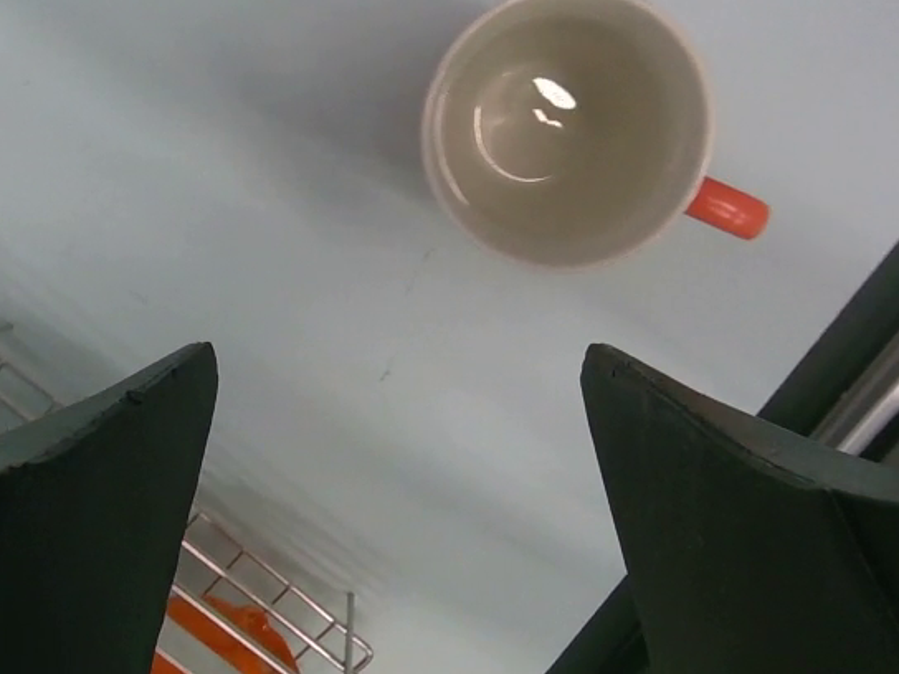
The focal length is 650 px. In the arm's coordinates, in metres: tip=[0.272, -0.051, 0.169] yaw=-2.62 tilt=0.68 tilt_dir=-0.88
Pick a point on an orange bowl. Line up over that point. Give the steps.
Orange bowl: pixel (207, 628)
Going straight down, the gripper lands at: (449, 251)
Error right in the image: about -0.098 m
Error up in the image: about -0.155 m
Image right, in the arm's axes = (cos(yaw), sin(yaw)) = (cos(-2.62), sin(-2.62)) = (-0.867, -0.498)
Image up, in the arm's axes = (-sin(yaw), cos(yaw)) = (0.498, -0.867)
Move = error right * image right + error up * image up = -0.098 * (-0.867, -0.498) + (-0.155) * (0.498, -0.867) = (0.008, 0.183) m
Goal = tip + move = (0.272, -0.051) + (0.008, 0.183) = (0.280, 0.132) m
Distance to move = sqrt(0.008^2 + 0.183^2) = 0.183 m
Lined up to begin with (within 0.02 m)? 0.183 >= 0.02, so no
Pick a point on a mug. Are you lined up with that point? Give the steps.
Mug: pixel (566, 123)
Going straight down, the gripper lands at: (449, 251)
Error right in the image: about 0.050 m
Error up in the image: about 0.057 m
Image right, in the arm's axes = (cos(yaw), sin(yaw)) = (cos(-2.62), sin(-2.62)) = (-0.867, -0.498)
Image up, in the arm's axes = (-sin(yaw), cos(yaw)) = (0.498, -0.867)
Move = error right * image right + error up * image up = 0.050 * (-0.867, -0.498) + 0.057 * (0.498, -0.867) = (-0.015, -0.074) m
Goal = tip + move = (0.272, -0.051) + (-0.015, -0.074) = (0.257, -0.125) m
Distance to move = sqrt((-0.015)^2 + (-0.074)^2) = 0.076 m
Lined up (within 0.02 m)? 0.076 >= 0.02, so no
